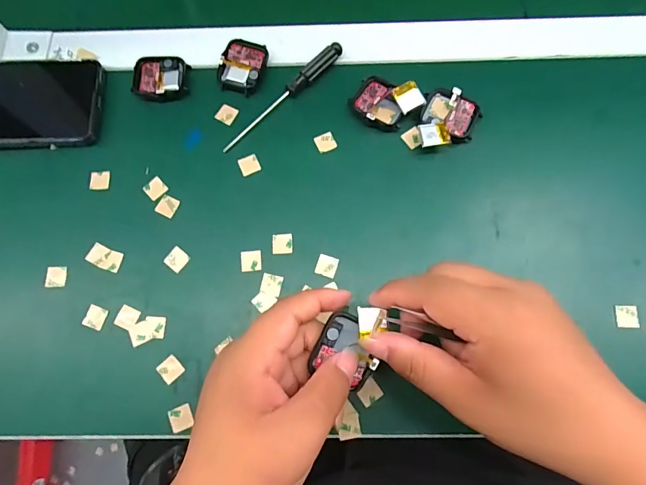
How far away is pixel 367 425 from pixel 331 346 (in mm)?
75

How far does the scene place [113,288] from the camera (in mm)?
303

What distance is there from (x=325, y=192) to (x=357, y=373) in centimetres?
14.2

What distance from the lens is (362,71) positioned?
0.34 m

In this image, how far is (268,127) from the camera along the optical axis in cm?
33.5

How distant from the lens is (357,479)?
0.28 meters

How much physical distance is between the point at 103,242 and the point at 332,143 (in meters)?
0.20

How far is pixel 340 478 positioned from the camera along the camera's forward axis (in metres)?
0.28

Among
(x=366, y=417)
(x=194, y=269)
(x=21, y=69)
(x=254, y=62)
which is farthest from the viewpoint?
(x=21, y=69)

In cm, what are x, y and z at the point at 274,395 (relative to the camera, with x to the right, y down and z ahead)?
(-2.6, 8.2, 21.3)

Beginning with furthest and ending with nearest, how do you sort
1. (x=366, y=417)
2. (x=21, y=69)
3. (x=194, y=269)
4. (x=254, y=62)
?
(x=21, y=69) > (x=254, y=62) > (x=194, y=269) > (x=366, y=417)

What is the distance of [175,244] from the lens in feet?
1.01

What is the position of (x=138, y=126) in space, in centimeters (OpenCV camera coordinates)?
(-15.6, -9.8, 33.5)

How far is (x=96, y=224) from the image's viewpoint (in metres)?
0.32

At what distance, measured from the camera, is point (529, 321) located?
19.1cm

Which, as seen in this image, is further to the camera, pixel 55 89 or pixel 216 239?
pixel 55 89

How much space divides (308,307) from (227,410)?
0.07m

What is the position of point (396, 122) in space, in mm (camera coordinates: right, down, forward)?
(60, -98, 325)

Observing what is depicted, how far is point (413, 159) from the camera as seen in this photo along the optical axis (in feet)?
1.06

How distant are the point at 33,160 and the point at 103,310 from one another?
14.5 cm

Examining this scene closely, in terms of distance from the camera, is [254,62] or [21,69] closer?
[254,62]

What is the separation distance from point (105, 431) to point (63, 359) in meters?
0.06
